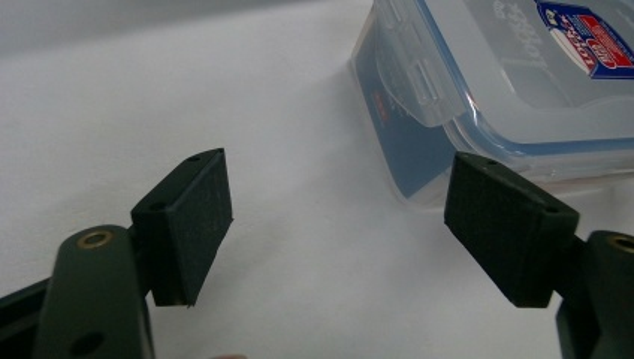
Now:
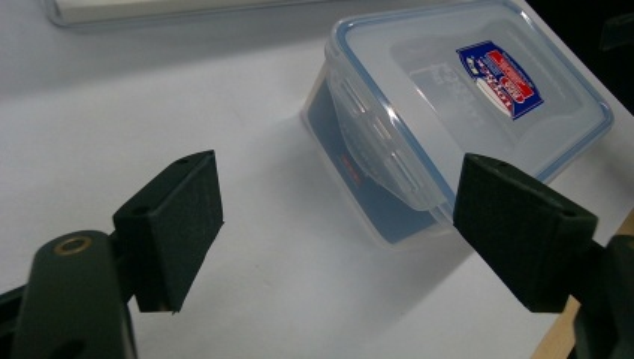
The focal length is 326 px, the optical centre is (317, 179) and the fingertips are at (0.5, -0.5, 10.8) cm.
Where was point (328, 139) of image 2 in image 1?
[365, 79]
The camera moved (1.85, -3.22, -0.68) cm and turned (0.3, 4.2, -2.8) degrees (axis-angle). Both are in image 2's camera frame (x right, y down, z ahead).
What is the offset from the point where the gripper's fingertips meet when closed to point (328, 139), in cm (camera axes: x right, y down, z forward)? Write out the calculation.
In image 1: (365, 79)
Lens distortion: small
With the camera's turn undone = (365, 79) rotated by (-0.3, -4.2, 2.8) degrees = (345, 84)
Disparity in y = 84 − 139 = -55 px
Pixels from centre = 84 − 179 = -95 px
Depth = (focal length × move down − pixels from centre × move ahead) ÷ disparity = (326 × (-3.22) − (-95) × (-0.68)) ÷ (-55) = (-1049.72 − 64.6) ÷ (-55) = -1114.32 ÷ (-55) = 20.3 cm
Right of the camera = (x − centre x) × depth ÷ focal length = (328 − 317) × 20.3 ÷ 326 = 0.7 cm
Down from the camera = (y − centre y) × depth ÷ focal length = (139 − 179) × 20.3 ÷ 326 = -2.5 cm
Offset = (right, down, depth) − fingertips = (0.7, -2.5, 20.3) − (0.5, -0.5, 10.8) = (0.2, -2.0, 9.5) cm
Would closing now pinch that exact spot? no
